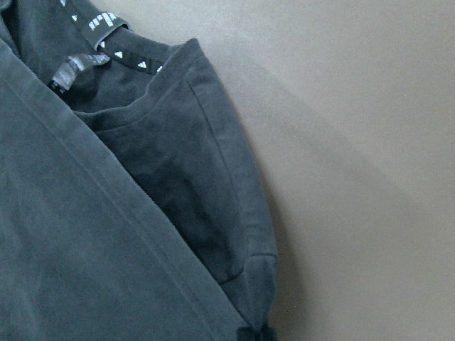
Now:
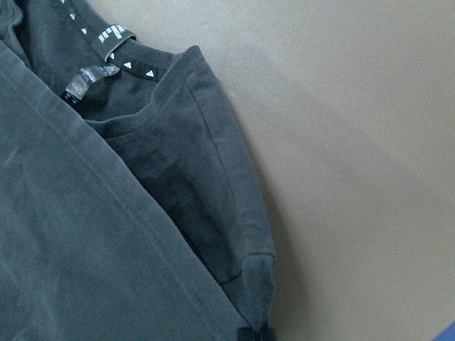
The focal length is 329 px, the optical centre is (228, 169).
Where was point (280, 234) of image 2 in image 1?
[280, 237]
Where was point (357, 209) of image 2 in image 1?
[362, 213]
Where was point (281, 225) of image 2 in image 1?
[281, 228]
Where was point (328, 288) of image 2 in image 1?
[330, 295]
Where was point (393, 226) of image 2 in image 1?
[399, 231]
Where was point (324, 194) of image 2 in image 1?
[328, 196]
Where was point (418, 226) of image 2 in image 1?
[425, 232]
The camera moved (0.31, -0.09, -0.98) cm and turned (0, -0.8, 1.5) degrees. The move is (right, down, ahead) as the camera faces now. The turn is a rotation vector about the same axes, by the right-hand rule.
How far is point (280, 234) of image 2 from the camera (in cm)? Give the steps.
Same point in image 1: (280, 237)
Lens distortion: small
Without the rotation = (280, 237) rotated by (0, 0.8, -1.5) degrees = (286, 236)
Disparity in x = 286 - 280 = 6 px, too small to triangulate
Depth ≈ 22.2 cm
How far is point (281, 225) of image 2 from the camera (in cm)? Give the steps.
Same point in image 1: (281, 228)
Lens distortion: small
Without the rotation = (281, 228) rotated by (0, 0.8, -1.5) degrees = (287, 227)
Disparity in x = 287 - 281 = 6 px, too small to triangulate
Depth ≈ 22.3 cm
